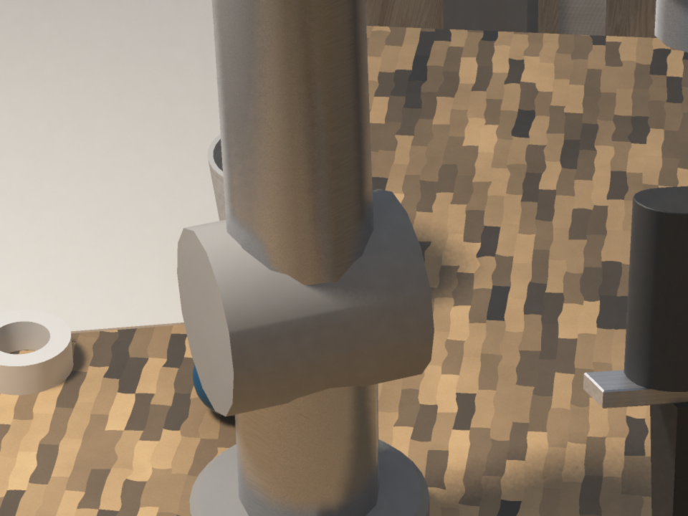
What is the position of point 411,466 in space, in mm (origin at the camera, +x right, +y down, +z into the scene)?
(34, 104, 1462)

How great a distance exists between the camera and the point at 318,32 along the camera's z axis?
128.1cm

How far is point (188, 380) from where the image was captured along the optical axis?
158.9 cm

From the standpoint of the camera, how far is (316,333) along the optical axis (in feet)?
4.41

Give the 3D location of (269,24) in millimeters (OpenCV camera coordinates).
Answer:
(-32, -102, 1277)

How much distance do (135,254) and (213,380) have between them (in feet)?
1.08

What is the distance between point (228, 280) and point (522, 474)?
0.25 m

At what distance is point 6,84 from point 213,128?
0.15 metres

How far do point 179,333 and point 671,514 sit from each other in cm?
73.2

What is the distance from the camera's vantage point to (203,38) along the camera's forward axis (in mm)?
1914

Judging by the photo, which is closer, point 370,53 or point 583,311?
point 583,311

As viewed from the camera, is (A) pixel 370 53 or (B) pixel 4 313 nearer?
(B) pixel 4 313

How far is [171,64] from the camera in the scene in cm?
188.5

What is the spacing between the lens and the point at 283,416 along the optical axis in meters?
1.38

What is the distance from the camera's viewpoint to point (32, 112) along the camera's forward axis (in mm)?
1835

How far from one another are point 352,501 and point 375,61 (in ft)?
1.74

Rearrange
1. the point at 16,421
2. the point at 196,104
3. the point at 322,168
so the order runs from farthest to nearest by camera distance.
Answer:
1. the point at 196,104
2. the point at 16,421
3. the point at 322,168

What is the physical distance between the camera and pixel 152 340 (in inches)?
63.86

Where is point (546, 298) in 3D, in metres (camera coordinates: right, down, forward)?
(0.114, 0.023, 1.651)

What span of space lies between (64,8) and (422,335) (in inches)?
26.12

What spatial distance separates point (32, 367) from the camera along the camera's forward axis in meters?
1.57

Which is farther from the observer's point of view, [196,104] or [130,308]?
[196,104]

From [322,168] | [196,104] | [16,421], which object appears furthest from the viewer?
[196,104]
